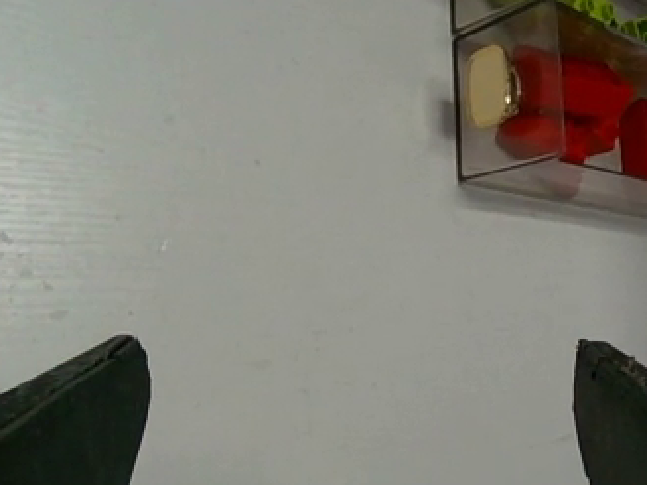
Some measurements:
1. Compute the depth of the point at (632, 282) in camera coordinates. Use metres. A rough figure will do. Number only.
0.48
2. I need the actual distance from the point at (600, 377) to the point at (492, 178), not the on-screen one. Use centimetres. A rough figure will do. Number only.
27
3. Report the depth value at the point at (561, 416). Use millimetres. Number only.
424
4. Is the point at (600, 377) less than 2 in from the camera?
No.
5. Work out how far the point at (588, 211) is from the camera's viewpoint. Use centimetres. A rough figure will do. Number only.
47
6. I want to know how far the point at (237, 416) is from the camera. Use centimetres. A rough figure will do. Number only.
30
